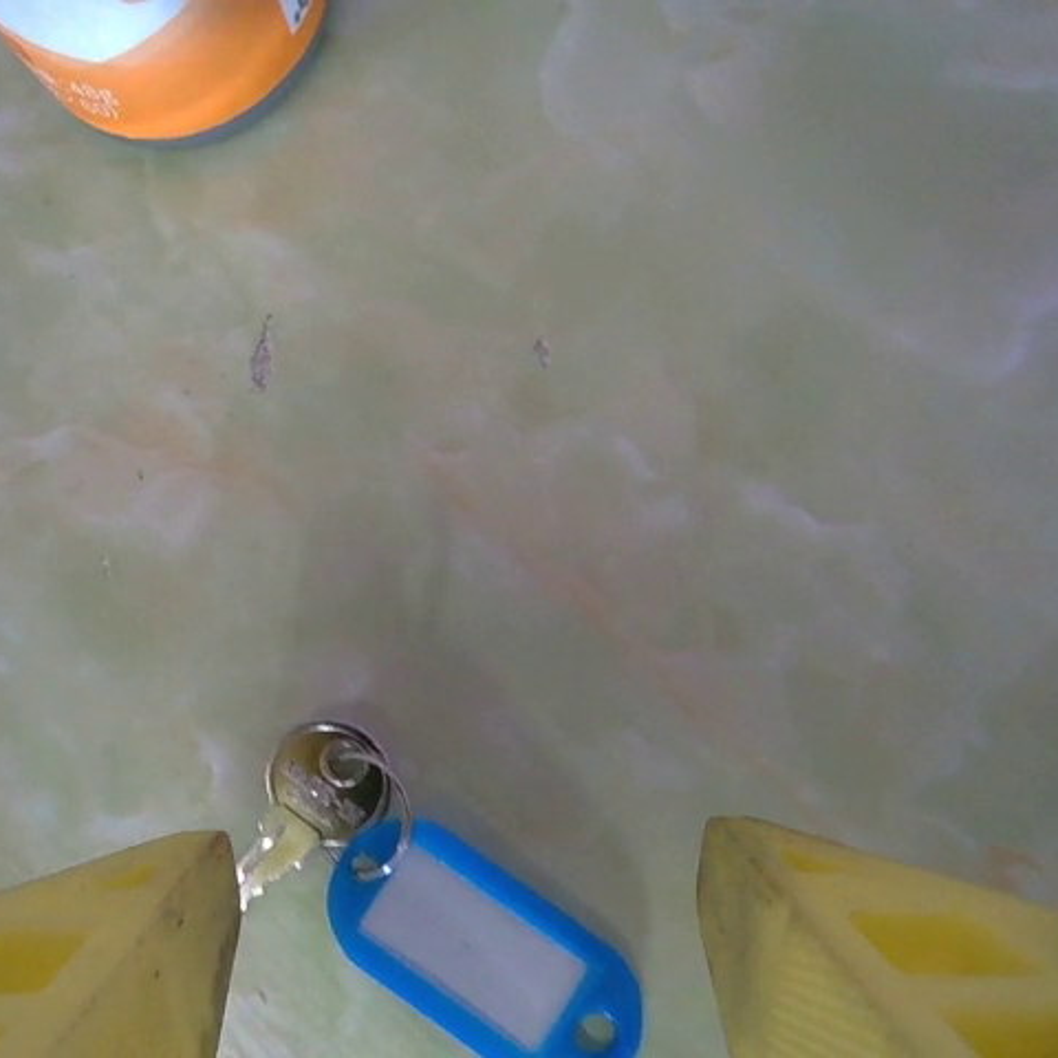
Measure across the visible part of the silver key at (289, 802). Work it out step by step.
Real span ≈ 1.5 cm
Endpoints: (266, 773), (331, 854)
Span in the image = √((331 - 266)² + (854 - 773)²) = 104 px
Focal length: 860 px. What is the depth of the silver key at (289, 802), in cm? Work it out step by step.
Depth = focal length × real span / span in the image = 860 × 1.5 / 104 = 12.4 cm
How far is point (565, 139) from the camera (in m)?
0.14
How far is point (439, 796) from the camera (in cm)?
12.7
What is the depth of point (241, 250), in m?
0.14
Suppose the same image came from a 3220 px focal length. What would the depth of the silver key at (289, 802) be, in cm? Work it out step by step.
Depth = focal length × real span / span in the image = 3220 × 1.5 / 104 = 46.4 cm
